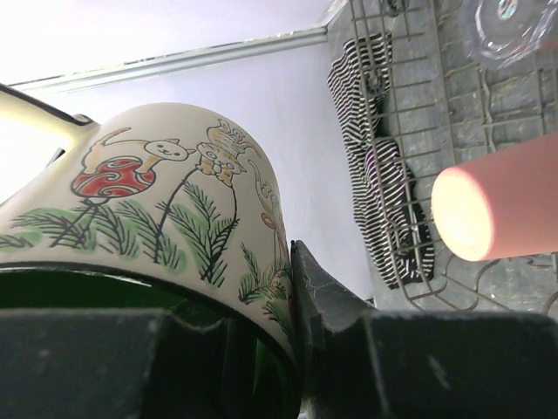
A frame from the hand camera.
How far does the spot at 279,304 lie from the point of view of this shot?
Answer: 8.9cm.
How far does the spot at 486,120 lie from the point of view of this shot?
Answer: 35.5cm.
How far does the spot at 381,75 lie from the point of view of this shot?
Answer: 53.8cm.
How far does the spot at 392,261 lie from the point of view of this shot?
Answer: 60.8cm.
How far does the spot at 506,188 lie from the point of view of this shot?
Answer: 18.4cm.
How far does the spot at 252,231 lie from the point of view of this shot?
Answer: 9.8cm.
